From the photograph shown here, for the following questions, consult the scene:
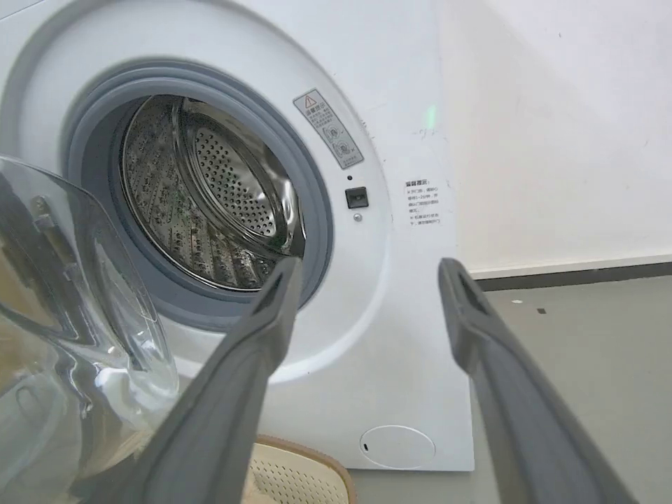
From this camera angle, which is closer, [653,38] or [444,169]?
[444,169]

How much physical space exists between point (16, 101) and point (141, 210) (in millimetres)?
190

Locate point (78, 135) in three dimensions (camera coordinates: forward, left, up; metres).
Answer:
(0.393, 0.286, 0.130)

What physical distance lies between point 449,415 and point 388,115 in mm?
391

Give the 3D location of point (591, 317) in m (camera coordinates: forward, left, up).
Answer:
(0.748, -0.595, -0.154)

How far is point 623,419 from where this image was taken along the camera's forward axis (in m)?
0.531

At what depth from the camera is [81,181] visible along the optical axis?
0.419 meters

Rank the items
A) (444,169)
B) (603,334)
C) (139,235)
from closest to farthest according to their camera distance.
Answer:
(444,169), (139,235), (603,334)

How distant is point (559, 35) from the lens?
24.35 inches

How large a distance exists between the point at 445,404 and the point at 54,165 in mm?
572

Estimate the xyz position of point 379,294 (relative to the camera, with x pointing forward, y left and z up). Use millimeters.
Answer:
(394, -50, -49)

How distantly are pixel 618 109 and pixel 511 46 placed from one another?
26.3 centimetres

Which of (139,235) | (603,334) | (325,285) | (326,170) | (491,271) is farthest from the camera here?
(491,271)

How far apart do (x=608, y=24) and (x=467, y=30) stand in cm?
26.5

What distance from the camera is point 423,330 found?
0.396m

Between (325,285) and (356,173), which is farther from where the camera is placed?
(325,285)

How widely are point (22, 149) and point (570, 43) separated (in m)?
0.904

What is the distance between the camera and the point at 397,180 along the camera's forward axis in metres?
0.320

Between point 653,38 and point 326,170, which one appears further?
point 653,38

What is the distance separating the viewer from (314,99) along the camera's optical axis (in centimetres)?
32.3

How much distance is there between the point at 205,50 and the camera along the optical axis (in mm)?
325

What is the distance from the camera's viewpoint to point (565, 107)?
0.671m

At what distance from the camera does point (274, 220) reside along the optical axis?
0.814 metres
